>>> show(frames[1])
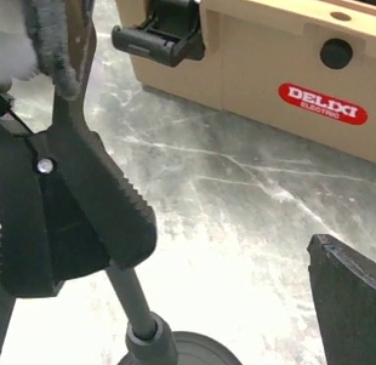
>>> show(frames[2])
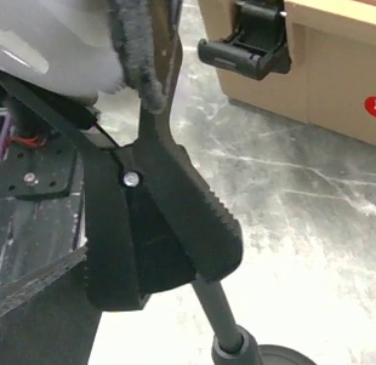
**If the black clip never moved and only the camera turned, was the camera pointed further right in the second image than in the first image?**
no

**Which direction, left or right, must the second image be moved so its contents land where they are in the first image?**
left

